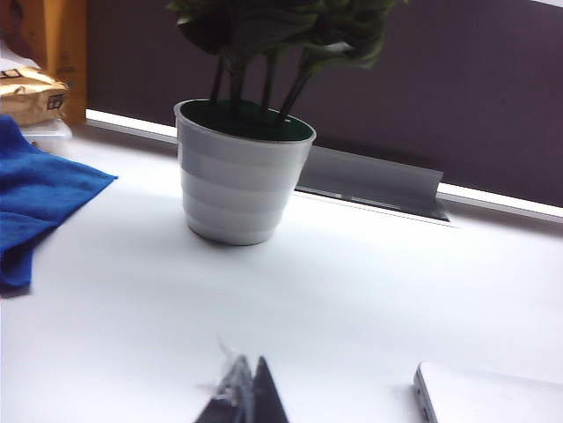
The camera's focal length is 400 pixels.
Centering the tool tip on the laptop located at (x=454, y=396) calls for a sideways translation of 5.1 in to the right.
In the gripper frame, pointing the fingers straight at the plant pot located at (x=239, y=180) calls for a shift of 1.7 in to the left and 3.4 in down.
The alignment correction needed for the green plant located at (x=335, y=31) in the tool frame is 1.8 in to the right and 1.9 in up.
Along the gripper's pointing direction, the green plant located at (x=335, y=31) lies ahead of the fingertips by 12.1 in.
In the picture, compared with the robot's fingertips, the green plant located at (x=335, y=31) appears higher.
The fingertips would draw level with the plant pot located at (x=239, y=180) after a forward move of 11.8 in.
